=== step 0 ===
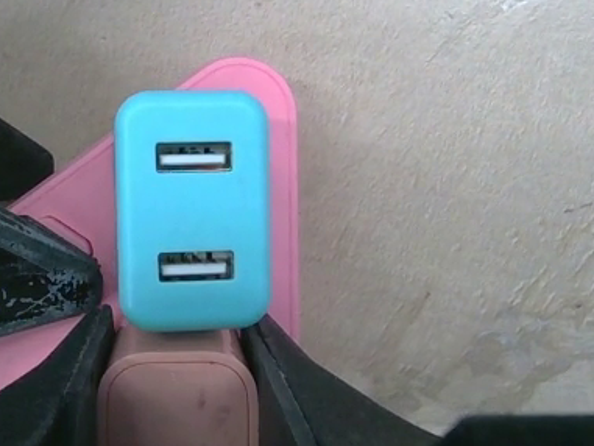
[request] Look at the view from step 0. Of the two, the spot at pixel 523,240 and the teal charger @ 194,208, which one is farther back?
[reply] spot at pixel 523,240
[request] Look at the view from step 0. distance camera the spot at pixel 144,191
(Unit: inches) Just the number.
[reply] 4.2
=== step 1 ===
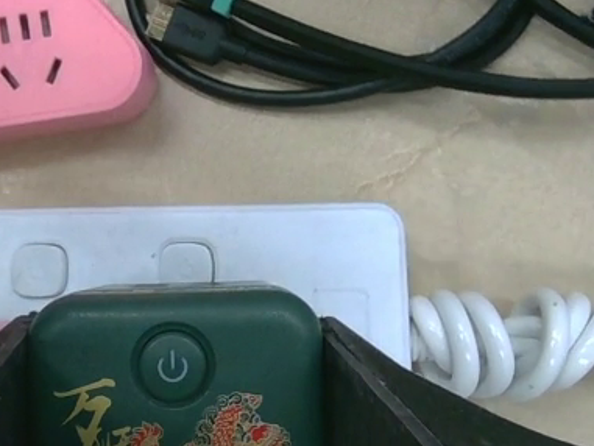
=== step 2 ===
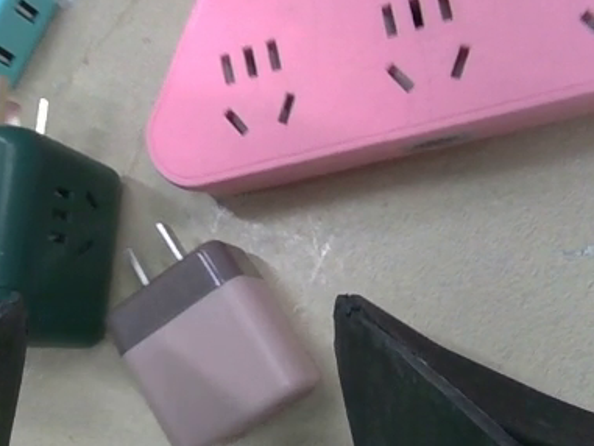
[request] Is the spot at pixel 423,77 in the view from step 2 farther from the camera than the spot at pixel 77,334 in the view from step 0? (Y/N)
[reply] Y
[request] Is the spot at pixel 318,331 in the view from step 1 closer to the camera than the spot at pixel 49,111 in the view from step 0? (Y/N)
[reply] Y
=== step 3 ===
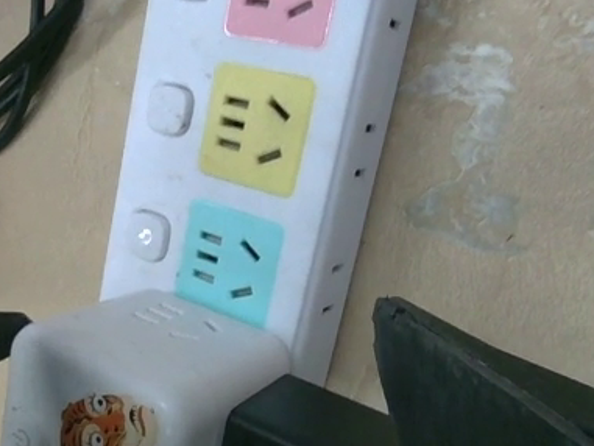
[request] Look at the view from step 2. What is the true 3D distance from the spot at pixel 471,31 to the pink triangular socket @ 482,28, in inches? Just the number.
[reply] 0.1
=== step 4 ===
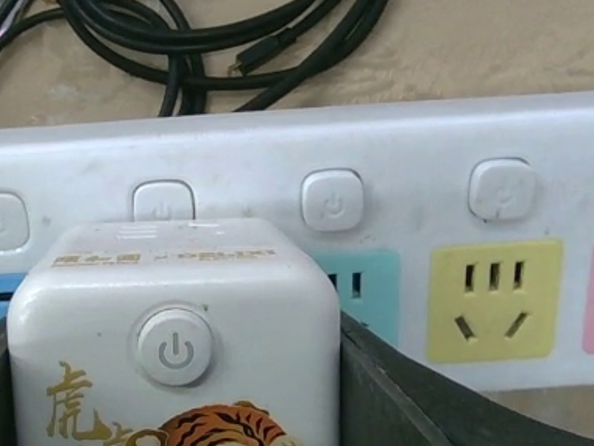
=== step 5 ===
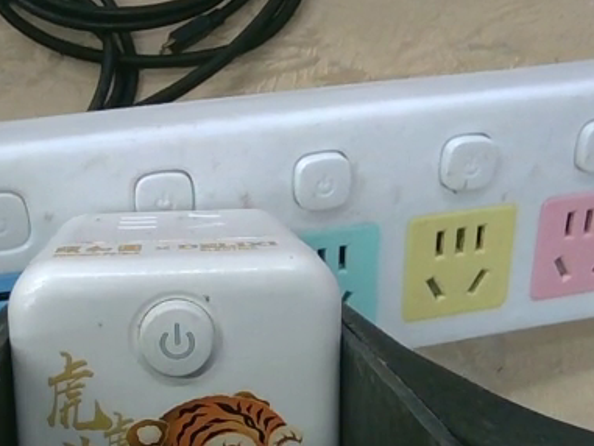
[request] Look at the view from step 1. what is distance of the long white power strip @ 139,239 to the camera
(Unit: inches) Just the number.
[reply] 7.2
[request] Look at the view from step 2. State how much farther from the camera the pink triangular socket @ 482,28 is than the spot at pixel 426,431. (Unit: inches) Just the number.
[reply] 2.5
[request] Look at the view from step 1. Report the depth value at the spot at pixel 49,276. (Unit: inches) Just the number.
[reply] 7.1
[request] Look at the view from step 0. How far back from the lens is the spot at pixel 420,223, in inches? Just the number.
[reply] 7.5
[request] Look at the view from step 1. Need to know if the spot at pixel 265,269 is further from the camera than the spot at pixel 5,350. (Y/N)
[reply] Y
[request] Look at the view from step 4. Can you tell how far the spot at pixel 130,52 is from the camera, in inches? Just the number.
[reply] 12.3
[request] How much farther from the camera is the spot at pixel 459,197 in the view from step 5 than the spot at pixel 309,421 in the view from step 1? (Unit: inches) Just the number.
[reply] 2.6
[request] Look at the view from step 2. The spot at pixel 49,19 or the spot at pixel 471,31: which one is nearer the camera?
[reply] spot at pixel 471,31
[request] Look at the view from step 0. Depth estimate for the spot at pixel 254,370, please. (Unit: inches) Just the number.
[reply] 4.6
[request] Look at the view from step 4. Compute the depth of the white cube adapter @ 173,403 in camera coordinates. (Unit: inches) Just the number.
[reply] 4.3
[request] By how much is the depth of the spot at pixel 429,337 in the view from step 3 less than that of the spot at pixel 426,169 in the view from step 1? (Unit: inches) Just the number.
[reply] 4.1
